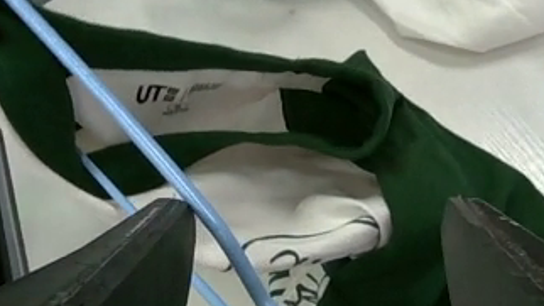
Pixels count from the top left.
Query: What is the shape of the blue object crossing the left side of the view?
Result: Long and thin, like a cord
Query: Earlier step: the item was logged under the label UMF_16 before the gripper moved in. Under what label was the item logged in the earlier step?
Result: UMF_16
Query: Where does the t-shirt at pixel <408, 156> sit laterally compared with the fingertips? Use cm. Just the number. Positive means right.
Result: +4.3
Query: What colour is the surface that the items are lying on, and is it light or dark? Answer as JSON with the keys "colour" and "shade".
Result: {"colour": "white", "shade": "light"}
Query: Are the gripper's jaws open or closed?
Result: Open
